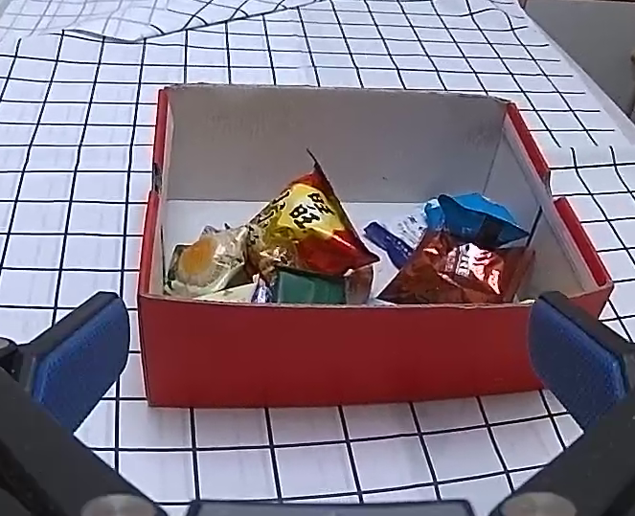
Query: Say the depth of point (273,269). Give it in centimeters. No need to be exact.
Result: Close to 49 cm.
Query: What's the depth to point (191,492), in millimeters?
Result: Depth: 407 mm.
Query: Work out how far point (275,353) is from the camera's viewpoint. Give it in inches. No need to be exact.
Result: The camera is 16 in from point (275,353).
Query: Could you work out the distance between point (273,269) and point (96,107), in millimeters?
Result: Estimated: 302 mm.
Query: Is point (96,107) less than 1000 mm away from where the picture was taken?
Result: Yes.
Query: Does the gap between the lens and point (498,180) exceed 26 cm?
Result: Yes.
